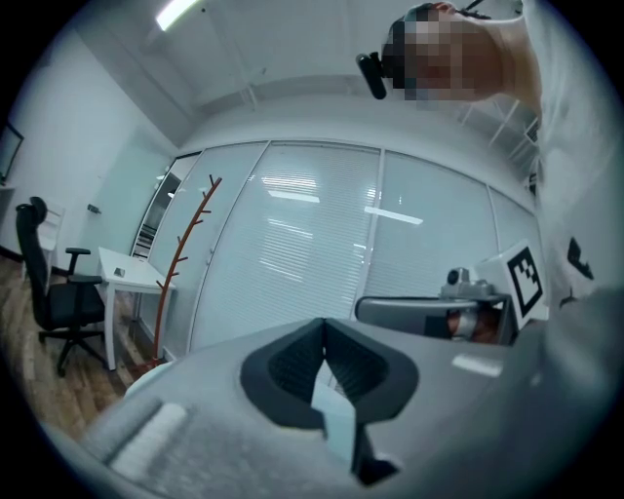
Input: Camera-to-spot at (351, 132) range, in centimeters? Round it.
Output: About 113cm
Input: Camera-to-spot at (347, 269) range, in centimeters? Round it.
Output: About 86cm
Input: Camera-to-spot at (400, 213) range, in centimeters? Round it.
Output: About 90cm
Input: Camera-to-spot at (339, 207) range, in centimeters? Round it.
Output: About 97cm
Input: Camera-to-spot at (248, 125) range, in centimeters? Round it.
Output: About 142cm
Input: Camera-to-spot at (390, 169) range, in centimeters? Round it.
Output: About 100cm
